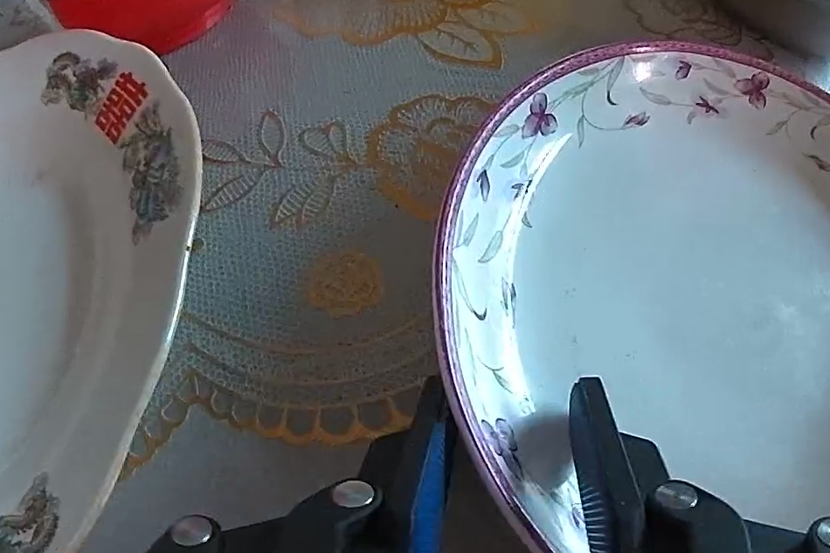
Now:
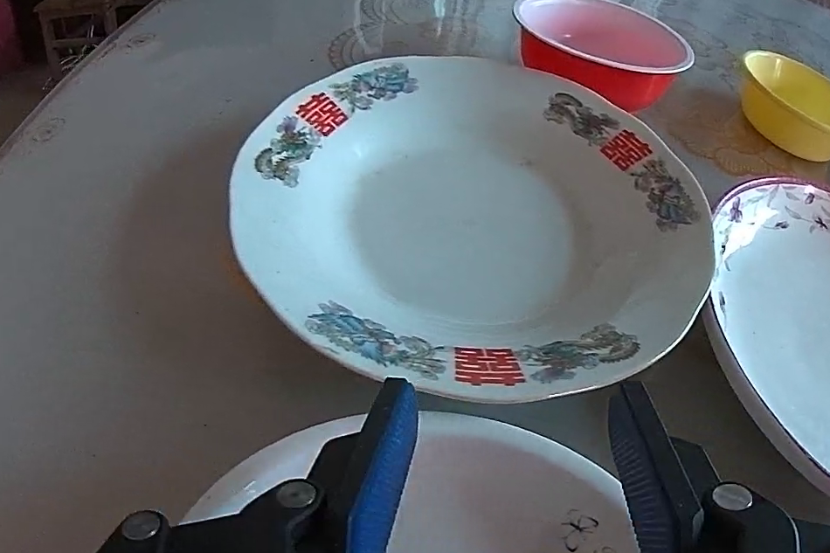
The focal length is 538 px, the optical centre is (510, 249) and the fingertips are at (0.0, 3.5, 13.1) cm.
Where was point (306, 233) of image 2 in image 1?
out of view
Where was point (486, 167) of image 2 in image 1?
[1, 205]
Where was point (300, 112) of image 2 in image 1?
out of view
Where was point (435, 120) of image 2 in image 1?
out of view
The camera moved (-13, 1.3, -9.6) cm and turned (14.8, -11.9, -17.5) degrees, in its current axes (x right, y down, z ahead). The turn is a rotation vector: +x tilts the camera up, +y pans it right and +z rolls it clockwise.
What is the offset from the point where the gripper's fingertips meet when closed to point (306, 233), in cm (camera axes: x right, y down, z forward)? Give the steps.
Match in image 1: out of view, so can't triangulate
Estimated depth ≈ 19.1 cm
Right of the camera ≈ -7.6 cm
Down from the camera ≈ -0.6 cm
From the fingertips = (right, down, depth) - fingertips = (-7.6, -0.6, 19.1) - (0.0, 3.5, 13.1) = (-7.6, -4.1, 6.0) cm
Would closing now pinch that exact spot? no
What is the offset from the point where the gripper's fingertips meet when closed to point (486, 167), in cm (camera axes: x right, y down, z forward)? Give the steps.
Match in image 1: (1, 205)
Lens distortion: too large to triangulate
Estimated depth ≈ 25.3 cm
Right of the camera = (x - centre x) * depth / focal length = (486 - 510) * 25.3 / 538 = -1.1 cm
Down from the camera = (y - centre y) * depth / focal length = (167 - 249) * 25.3 / 538 = -3.9 cm
From the fingertips = (right, down, depth) - fingertips = (-1.1, -3.9, 25.3) - (0.0, 3.5, 13.1) = (-1.1, -7.4, 12.2) cm
Would closing now pinch that exact spot? no
